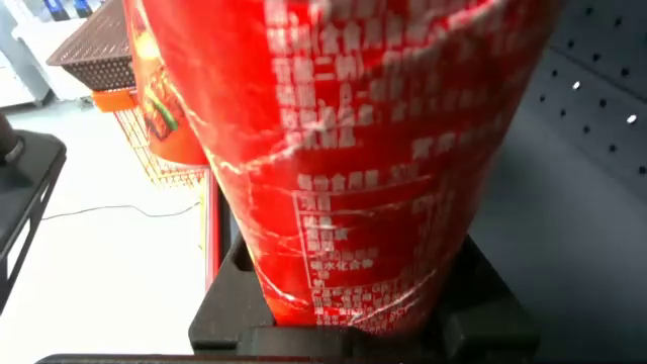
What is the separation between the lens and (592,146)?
0.289 metres

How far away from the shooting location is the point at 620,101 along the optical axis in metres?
0.262

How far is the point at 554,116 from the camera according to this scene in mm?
324

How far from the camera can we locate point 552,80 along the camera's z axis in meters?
0.321

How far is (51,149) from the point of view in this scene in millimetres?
454

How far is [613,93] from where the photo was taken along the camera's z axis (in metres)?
0.266

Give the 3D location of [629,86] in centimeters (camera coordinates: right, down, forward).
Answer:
(23.4, -7.8, 25.4)

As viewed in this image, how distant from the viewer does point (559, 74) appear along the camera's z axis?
1.021 ft

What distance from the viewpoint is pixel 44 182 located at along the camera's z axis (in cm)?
42.2

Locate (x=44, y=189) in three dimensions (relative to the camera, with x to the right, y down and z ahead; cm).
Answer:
(-37.3, 0.4, 42.2)

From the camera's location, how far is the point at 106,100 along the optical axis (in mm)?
660

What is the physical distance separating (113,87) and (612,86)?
0.770 meters

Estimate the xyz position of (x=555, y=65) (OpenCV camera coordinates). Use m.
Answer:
(0.220, -0.117, 0.314)
